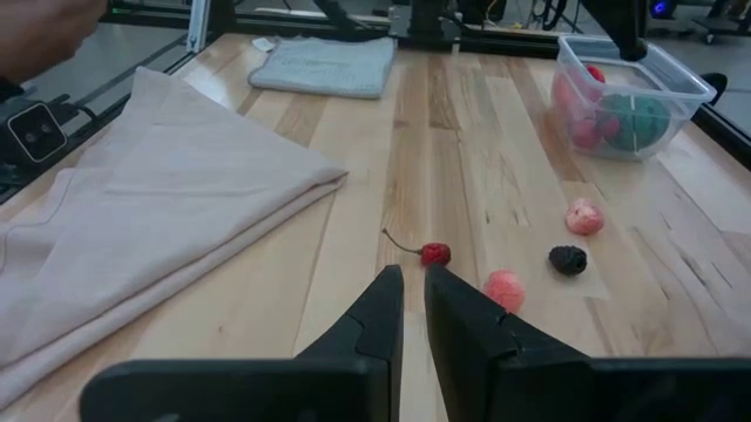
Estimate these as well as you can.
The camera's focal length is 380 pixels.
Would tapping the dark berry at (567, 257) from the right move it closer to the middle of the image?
yes

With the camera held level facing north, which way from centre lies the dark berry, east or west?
east

